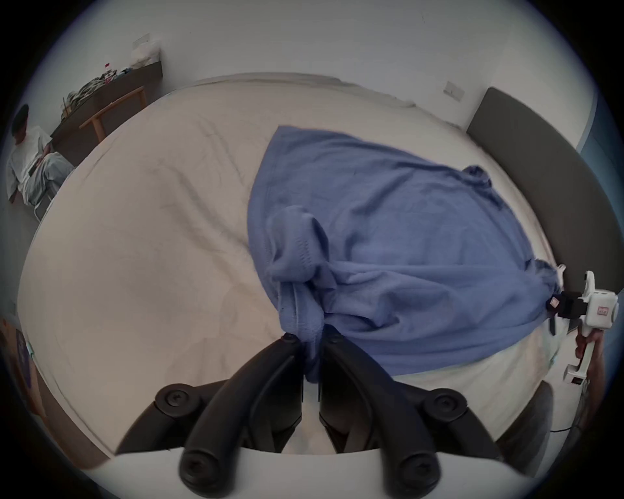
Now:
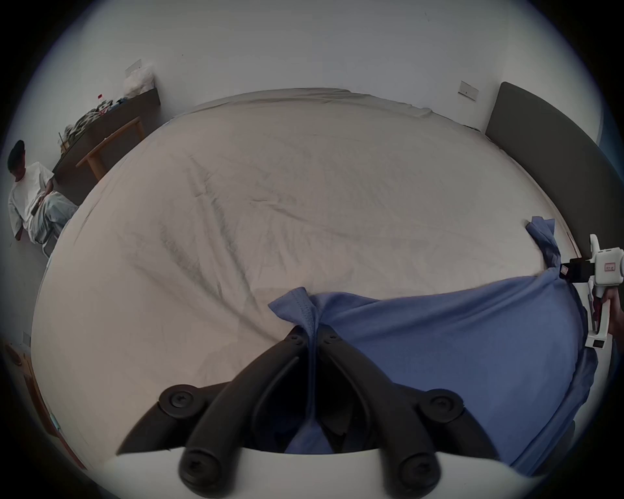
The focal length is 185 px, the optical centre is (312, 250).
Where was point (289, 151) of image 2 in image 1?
[280, 116]
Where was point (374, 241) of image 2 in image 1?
[331, 162]
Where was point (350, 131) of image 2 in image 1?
[329, 108]
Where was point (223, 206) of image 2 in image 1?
[232, 141]
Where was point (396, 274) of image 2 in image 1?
[343, 178]
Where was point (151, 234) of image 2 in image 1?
[174, 156]
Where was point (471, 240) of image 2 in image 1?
[409, 177]
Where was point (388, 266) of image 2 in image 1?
[338, 174]
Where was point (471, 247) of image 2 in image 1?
[407, 180]
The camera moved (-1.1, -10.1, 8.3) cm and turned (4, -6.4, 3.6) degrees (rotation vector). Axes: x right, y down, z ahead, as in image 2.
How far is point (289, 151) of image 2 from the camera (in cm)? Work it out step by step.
Match in image 1: (280, 116)
Lens distortion: too large to triangulate
Estimated depth ~ 26.1 cm
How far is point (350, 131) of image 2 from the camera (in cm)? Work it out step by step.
Match in image 1: (329, 108)
Lens distortion: too large to triangulate
Estimated depth ~ 32.5 cm
